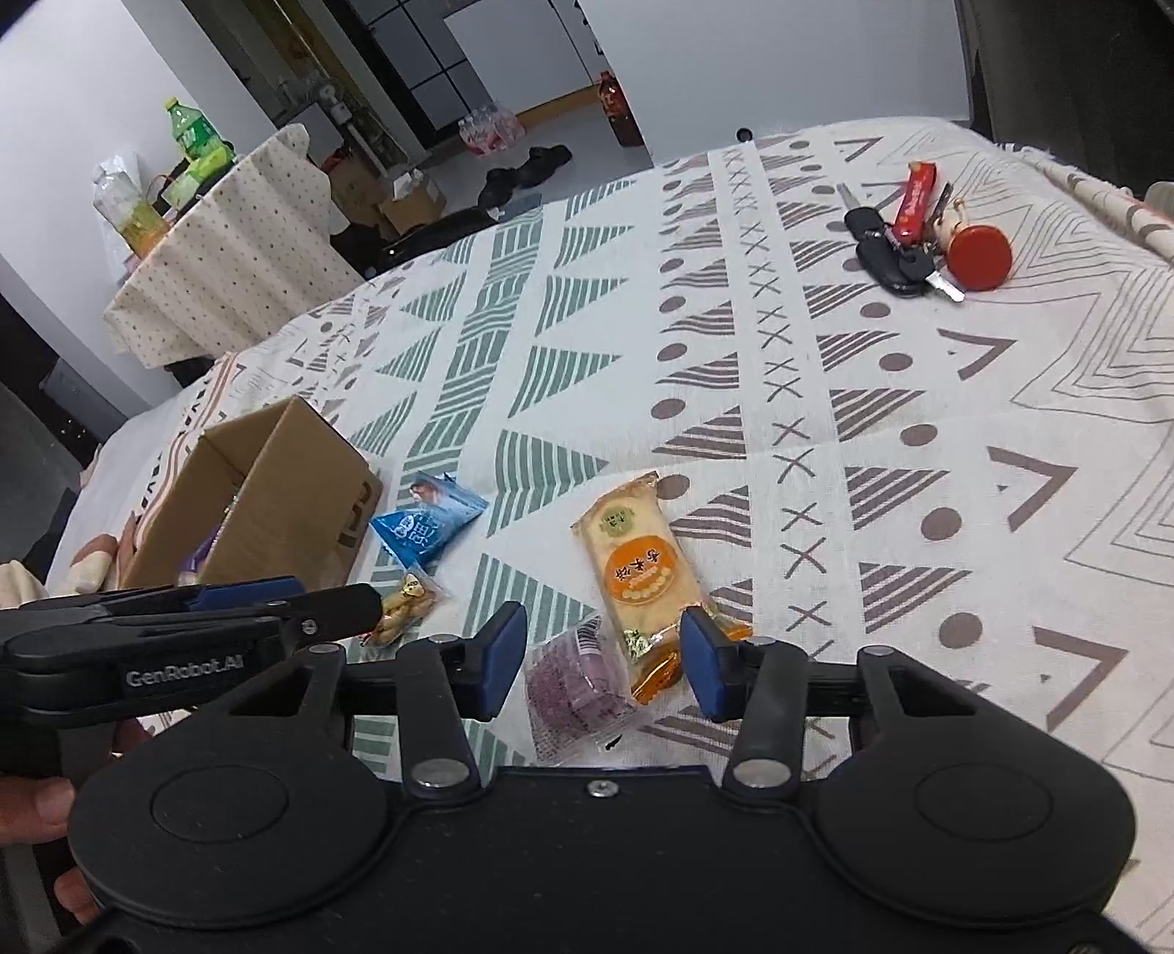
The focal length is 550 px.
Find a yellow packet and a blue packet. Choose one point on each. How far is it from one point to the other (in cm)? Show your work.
Yellow packet: pixel (646, 577), depth ≈ 22.0 cm
Blue packet: pixel (422, 528), depth ≈ 29.6 cm
Gap across the image ≈ 12.0 cm
Depth gap = 29.6 − 22.0 = 7.6 cm
Straight-line distance = √(gap across the image² + depth gap²) = √(12.0² + 7.6²) = 14.2 cm
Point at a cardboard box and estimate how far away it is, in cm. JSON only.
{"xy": [307, 492], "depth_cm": 30.8}
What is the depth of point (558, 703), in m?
0.211
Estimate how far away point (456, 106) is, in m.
2.712
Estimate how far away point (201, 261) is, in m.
0.731
